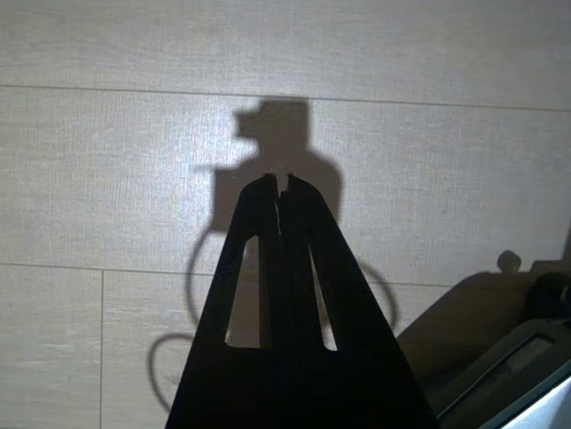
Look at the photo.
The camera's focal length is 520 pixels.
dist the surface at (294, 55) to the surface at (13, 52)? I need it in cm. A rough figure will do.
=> Looks like 30 centimetres.
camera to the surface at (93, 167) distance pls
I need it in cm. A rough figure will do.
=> The surface at (93, 167) sits about 55 centimetres away.
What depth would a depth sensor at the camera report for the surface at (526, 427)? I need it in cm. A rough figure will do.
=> Its depth is about 36 centimetres.
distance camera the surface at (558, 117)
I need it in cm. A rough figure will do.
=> I'd estimate 59 centimetres.
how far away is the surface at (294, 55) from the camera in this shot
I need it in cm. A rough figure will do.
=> Close to 56 centimetres.
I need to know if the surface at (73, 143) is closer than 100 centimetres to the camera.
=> yes
